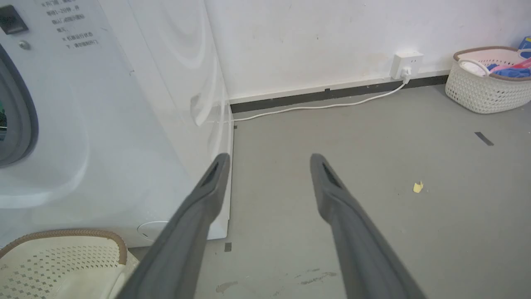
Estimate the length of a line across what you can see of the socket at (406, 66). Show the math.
Physical size ≈ 10.6 cm
Opposite edges: (391, 66), (420, 66)
Apparent size = 420 - 391 = 29 px
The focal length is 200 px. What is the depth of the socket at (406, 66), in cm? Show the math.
Distance = focal length · physical size / apparent size = 200 · 10.6 / 29 = 73.1 cm
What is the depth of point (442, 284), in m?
0.372
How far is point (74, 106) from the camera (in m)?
0.229
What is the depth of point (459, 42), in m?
0.725
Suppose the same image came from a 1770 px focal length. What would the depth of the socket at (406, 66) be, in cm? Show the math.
Distance = focal length · physical size / apparent size = 1770 · 10.6 / 29 = 647.0 cm
